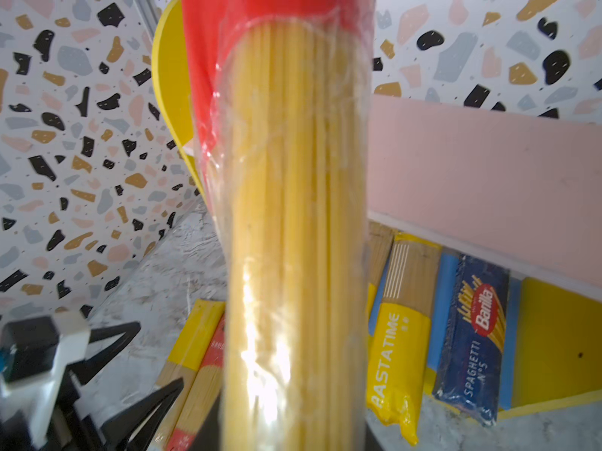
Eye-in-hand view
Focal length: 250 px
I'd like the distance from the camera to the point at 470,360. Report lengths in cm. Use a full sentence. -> Looking through the camera, the point at 470,360 is about 35.8 cm away.
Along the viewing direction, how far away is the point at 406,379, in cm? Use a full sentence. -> Measured from the camera, the point at 406,379 is 35.7 cm away.
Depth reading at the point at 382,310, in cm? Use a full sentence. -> The distance between the lens and the point at 382,310 is 42.7 cm.
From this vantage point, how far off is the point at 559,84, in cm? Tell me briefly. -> The depth of the point at 559,84 is 40.0 cm.
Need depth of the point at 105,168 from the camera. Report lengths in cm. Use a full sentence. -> Relative to the camera, the point at 105,168 sits at a depth of 62.1 cm.
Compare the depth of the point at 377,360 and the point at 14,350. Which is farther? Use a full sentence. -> Of the point at 377,360 and the point at 14,350, the one sitting further away is the point at 377,360.
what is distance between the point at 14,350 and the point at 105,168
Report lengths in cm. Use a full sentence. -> The real-world distance between the point at 14,350 and the point at 105,168 is approximately 60.2 cm.
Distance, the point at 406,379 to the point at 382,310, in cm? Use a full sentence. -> From the point at 406,379 to the point at 382,310 it is 9.7 cm.
